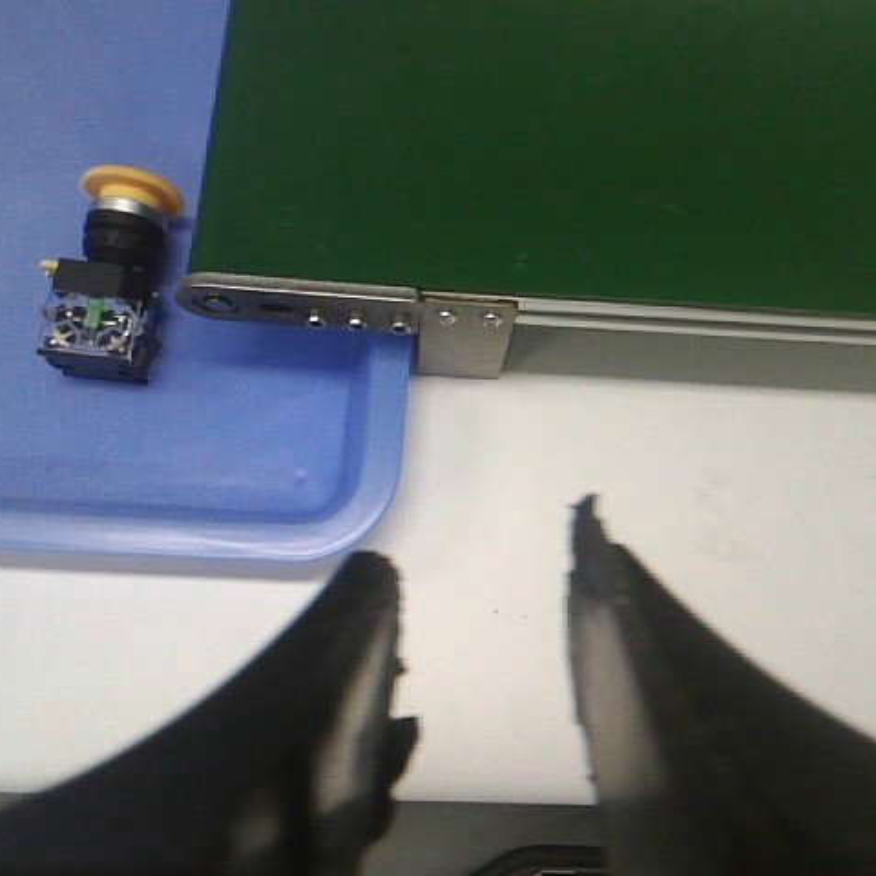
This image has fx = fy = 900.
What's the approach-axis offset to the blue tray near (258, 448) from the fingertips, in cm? About 22.2 cm along the axis.
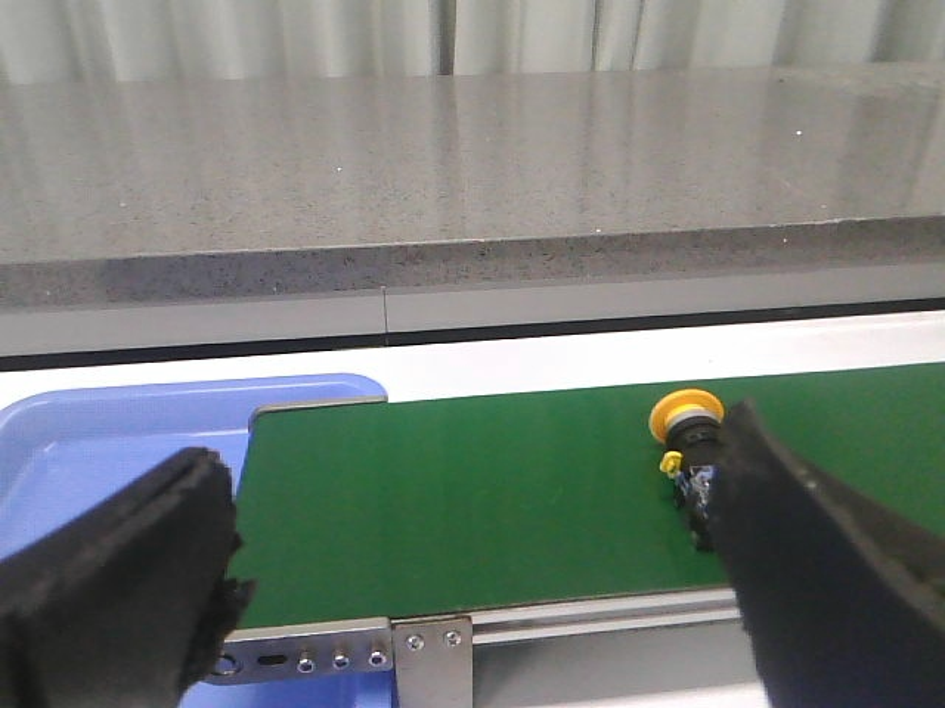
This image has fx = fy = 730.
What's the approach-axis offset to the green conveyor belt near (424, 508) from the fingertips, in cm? About 20.7 cm along the axis.
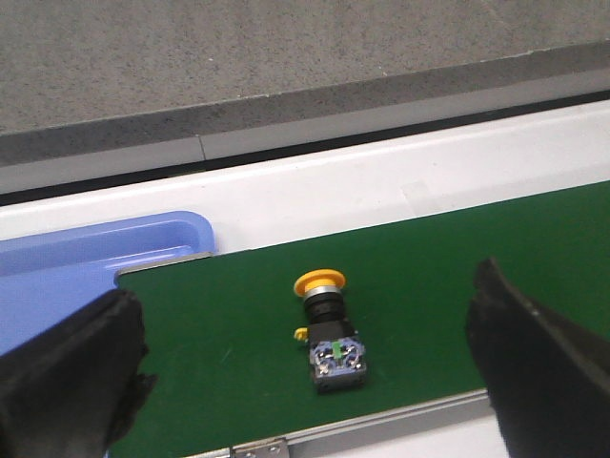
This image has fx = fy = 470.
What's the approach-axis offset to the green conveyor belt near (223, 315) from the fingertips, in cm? About 20.1 cm along the axis.
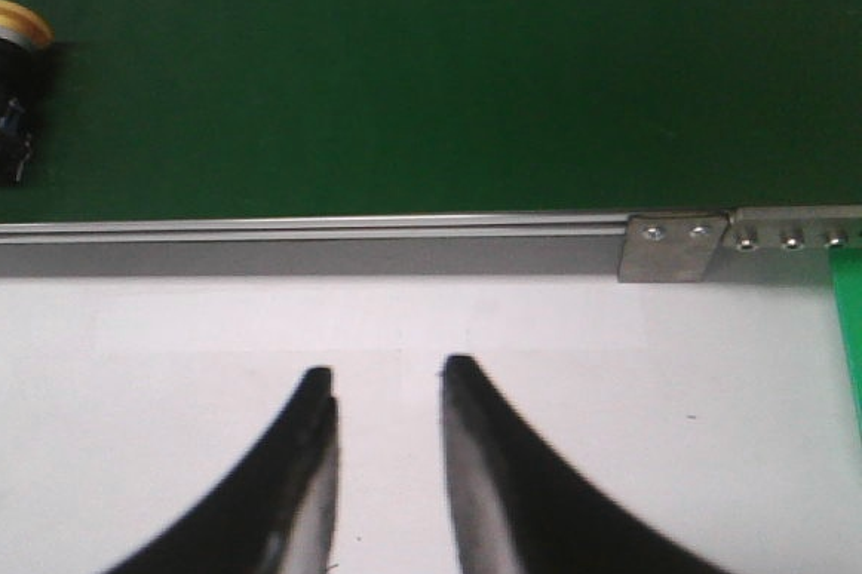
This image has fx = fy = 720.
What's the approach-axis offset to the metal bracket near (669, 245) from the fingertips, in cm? About 15.7 cm along the axis.
